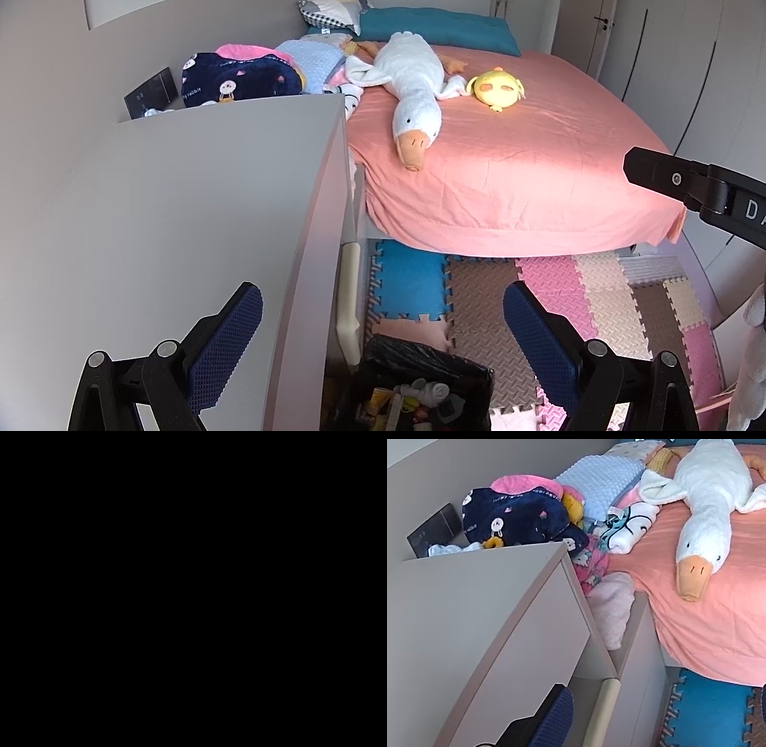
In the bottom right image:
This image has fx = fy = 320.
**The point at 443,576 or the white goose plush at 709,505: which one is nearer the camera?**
point at 443,576

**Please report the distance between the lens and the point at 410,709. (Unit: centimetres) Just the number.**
30.2

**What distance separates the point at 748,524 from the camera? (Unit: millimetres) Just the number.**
828

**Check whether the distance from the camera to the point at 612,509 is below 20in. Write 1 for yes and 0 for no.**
0

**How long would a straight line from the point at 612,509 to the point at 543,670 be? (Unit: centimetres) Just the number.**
61.7

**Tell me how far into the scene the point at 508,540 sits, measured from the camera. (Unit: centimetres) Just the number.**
70.3

